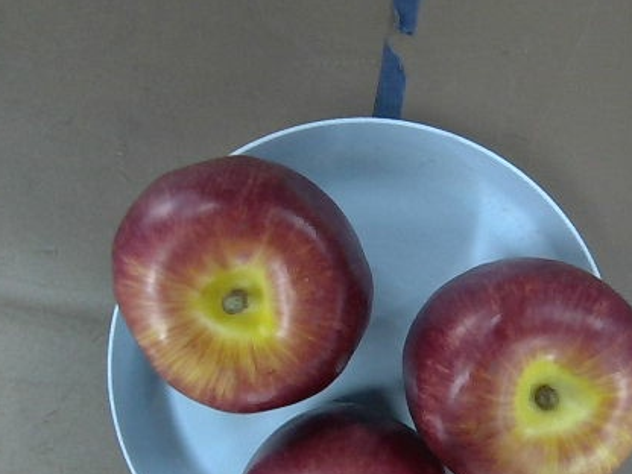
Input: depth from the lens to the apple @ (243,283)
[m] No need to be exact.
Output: 0.20 m
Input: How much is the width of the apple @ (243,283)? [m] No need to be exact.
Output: 0.07 m
